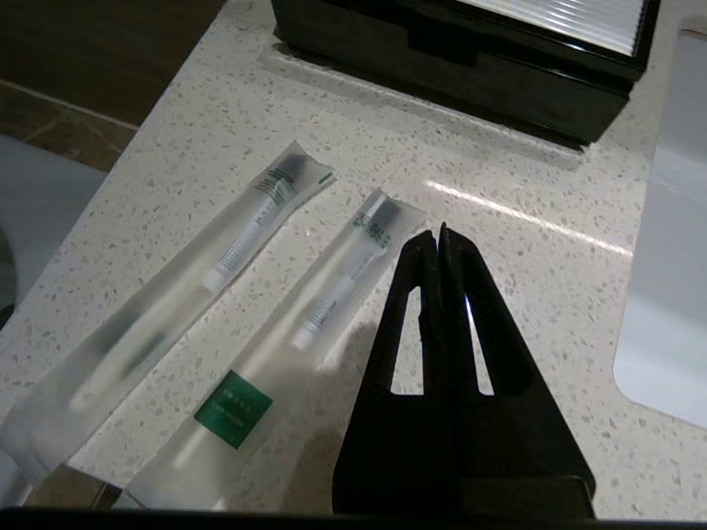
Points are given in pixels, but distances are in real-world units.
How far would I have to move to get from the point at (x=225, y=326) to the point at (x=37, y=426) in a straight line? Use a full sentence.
The Euclidean distance from the point at (x=225, y=326) to the point at (x=37, y=426) measures 0.096m.

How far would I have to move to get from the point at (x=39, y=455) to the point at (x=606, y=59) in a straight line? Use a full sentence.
The Euclidean distance from the point at (x=39, y=455) to the point at (x=606, y=59) measures 0.340m.

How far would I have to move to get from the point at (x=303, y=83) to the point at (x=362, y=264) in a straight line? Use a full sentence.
The Euclidean distance from the point at (x=303, y=83) to the point at (x=362, y=264) measures 0.137m.

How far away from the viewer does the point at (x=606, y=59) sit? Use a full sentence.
The point at (x=606, y=59) is at a depth of 0.234m.

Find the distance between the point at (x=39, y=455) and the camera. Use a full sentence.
The estimated depth of the point at (x=39, y=455) from the camera is 0.238m.

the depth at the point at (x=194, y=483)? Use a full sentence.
The distance from the camera to the point at (x=194, y=483) is 0.227m.

